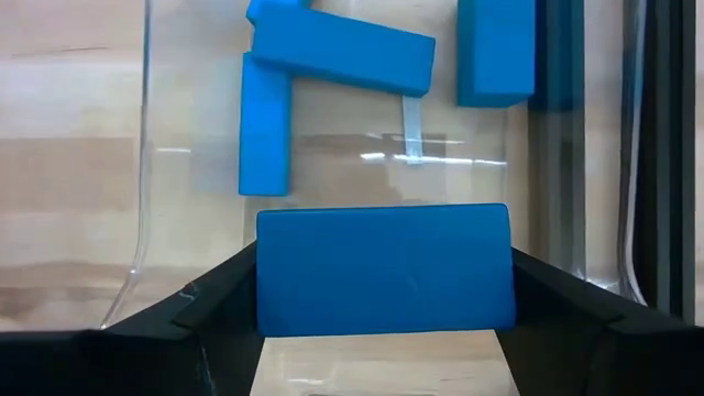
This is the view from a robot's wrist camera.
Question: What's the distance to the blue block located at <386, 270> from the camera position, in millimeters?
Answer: 82 mm

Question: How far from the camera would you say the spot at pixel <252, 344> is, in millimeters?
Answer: 82 mm

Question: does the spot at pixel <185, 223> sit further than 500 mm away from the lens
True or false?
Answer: false

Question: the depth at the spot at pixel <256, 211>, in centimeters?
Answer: 20.8 cm

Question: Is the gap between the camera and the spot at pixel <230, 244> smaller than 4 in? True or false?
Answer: false

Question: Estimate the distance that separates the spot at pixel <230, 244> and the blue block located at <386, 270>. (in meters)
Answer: 0.149 m

